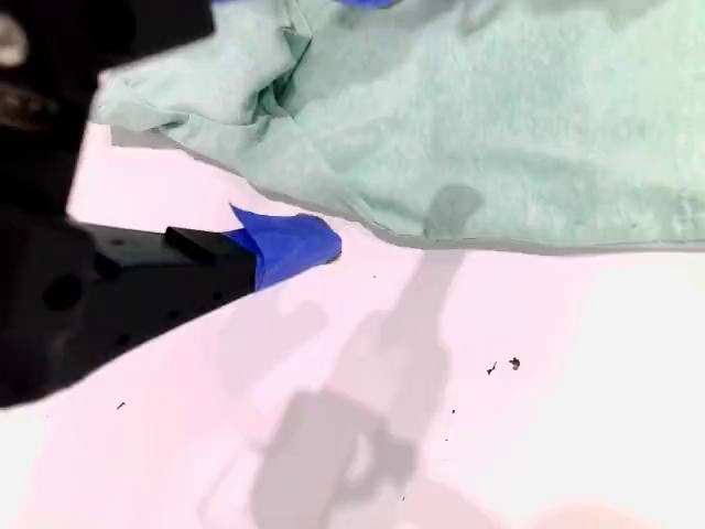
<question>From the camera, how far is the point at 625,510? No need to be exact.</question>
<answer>Its depth is about 10 centimetres.</answer>
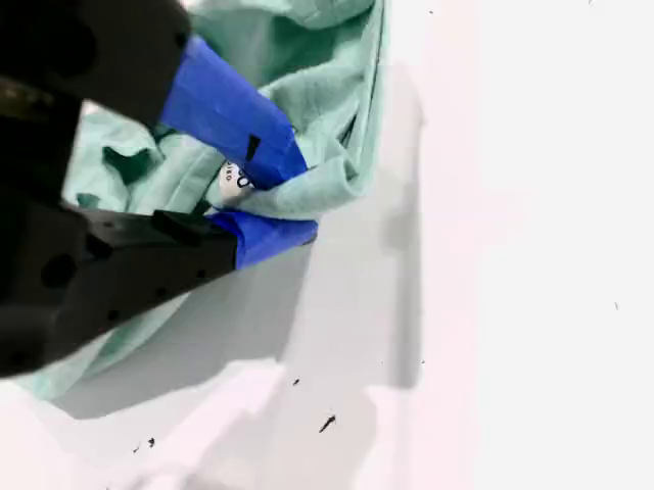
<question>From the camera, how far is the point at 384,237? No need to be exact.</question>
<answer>Its depth is about 15 centimetres.</answer>
